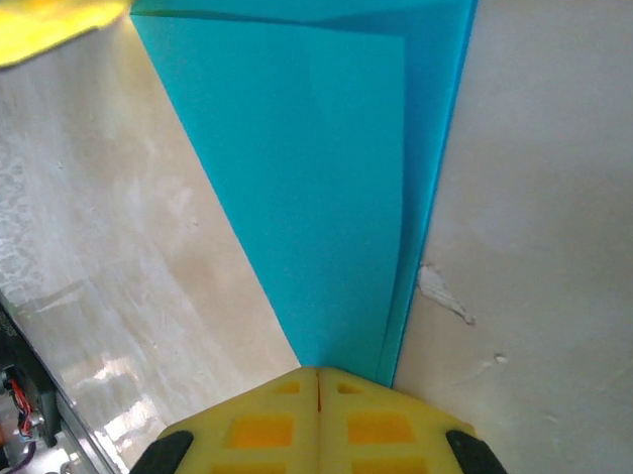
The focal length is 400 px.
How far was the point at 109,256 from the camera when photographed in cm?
16.5

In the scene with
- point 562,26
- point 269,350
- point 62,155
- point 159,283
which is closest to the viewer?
point 562,26

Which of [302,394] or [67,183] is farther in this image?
[67,183]

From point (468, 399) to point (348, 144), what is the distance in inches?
1.98

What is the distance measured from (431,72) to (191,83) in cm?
6.6

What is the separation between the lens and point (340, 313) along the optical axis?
8.4cm

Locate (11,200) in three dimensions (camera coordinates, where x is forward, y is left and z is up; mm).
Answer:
(257, 199, 24)

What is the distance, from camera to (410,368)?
0.08 meters

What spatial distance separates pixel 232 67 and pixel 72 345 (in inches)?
8.74

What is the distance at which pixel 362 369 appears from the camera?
0.08 m

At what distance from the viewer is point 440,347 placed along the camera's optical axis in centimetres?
7.1

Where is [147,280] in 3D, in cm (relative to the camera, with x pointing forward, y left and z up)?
(14.5, 6.2, -1.6)

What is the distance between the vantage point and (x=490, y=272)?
0.204ft

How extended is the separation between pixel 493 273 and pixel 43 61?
0.19 m

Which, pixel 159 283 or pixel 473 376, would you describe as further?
pixel 159 283

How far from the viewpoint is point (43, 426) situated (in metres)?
0.32

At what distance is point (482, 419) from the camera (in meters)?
0.07

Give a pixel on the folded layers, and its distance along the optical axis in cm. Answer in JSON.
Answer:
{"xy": [316, 195], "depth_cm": 8.1}
